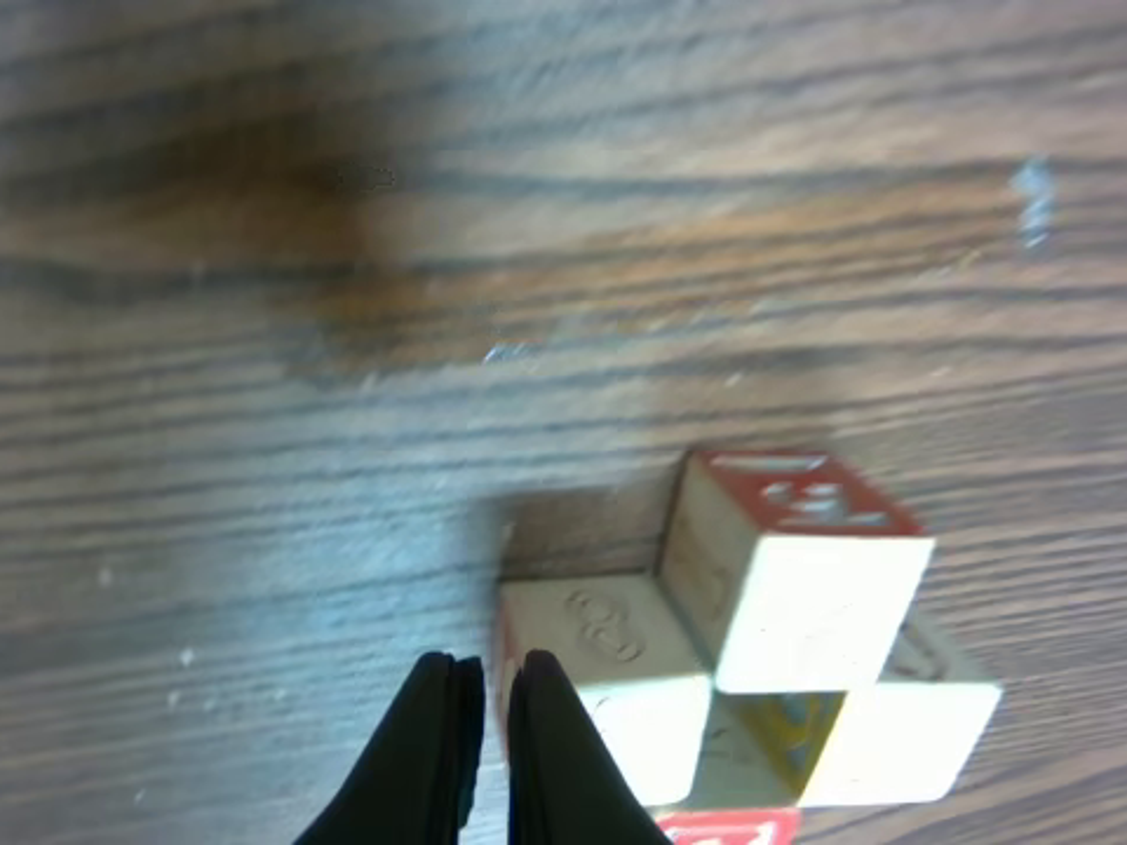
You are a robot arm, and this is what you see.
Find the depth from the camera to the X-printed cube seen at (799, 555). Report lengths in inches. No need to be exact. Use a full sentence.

Along the camera's viewing axis, the X-printed cube seen at (799, 555) is 5 inches out.

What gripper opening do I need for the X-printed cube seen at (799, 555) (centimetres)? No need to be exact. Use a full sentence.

From the image, the width of the X-printed cube seen at (799, 555) is estimated at 4 centimetres.

